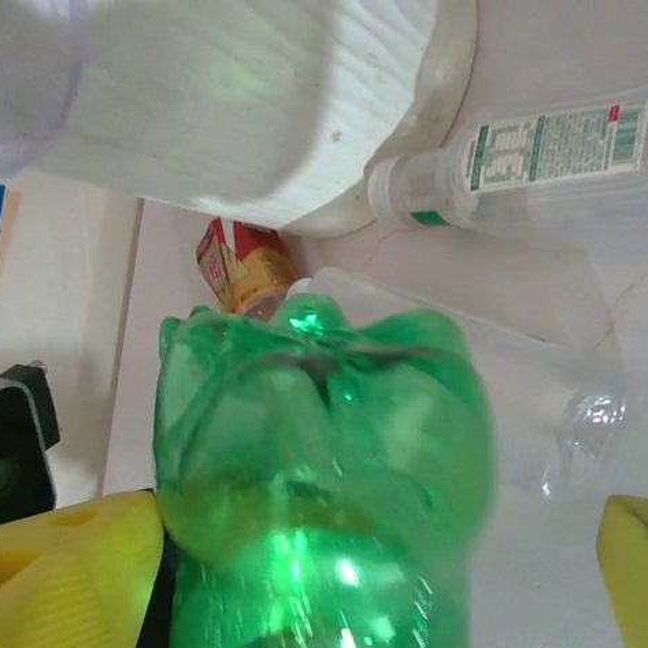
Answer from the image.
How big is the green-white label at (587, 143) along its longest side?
7.3 cm
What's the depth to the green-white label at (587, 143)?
20.0 cm
